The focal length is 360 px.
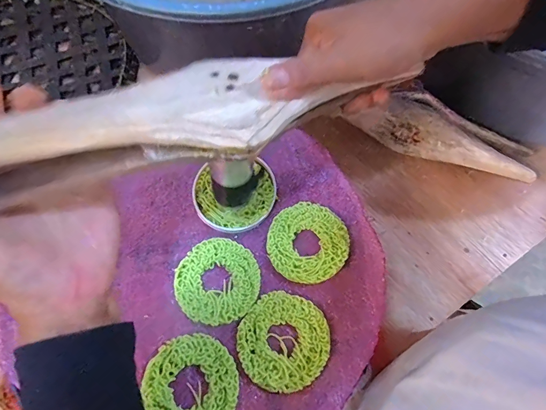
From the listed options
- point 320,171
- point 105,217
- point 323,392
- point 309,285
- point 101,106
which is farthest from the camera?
point 320,171

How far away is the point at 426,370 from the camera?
27.6 centimetres

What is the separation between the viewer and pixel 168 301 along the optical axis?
0.334 m

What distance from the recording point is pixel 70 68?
0.533 meters

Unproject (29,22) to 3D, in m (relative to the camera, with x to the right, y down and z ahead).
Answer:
(-0.391, -0.292, 0.572)

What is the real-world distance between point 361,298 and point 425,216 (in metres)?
0.167

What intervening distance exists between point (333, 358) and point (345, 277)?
7.2cm

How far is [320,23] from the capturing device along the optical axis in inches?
9.31

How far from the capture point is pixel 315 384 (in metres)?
0.300

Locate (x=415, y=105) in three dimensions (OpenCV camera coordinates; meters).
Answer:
(0.166, -0.116, 0.413)

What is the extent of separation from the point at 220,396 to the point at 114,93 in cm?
24.3

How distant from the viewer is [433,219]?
433 millimetres

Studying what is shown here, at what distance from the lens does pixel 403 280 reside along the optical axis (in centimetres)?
40.5

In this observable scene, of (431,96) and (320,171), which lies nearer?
(320,171)

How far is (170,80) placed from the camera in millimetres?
206

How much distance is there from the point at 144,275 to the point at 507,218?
1.370 feet

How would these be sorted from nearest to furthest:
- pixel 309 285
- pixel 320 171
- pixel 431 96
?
pixel 309 285
pixel 320 171
pixel 431 96

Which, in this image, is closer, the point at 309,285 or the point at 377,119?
the point at 309,285

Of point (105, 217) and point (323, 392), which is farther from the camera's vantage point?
point (323, 392)

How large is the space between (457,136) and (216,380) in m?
0.368

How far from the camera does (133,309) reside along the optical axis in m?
0.325

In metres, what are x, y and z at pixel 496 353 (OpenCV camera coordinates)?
(0.152, 0.101, 0.241)

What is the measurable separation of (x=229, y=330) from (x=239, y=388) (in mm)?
47
